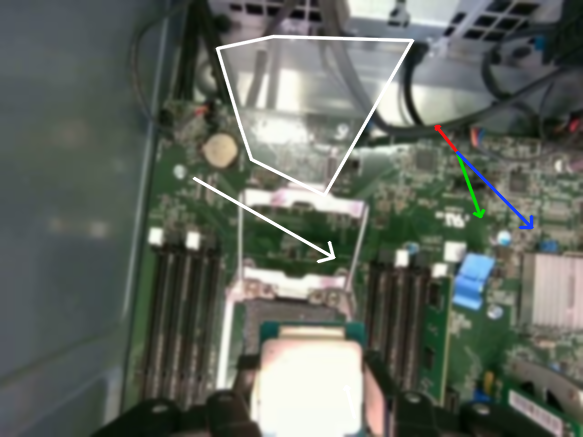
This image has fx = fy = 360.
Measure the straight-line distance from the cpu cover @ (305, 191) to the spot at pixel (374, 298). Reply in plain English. Roughly 82 mm in a straight line.
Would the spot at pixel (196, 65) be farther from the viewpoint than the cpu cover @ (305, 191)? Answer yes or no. Yes.
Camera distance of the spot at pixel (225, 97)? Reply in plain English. It's about 229 mm away.
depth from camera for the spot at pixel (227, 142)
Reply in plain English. It's 212 mm away.
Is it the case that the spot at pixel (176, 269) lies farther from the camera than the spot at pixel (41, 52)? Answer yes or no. Yes.
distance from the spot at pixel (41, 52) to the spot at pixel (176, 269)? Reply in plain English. The distance is about 124 mm.
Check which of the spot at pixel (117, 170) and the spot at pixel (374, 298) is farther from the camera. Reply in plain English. Looks like the spot at pixel (374, 298).
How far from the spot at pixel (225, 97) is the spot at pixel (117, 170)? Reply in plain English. Best guess: 86 mm.
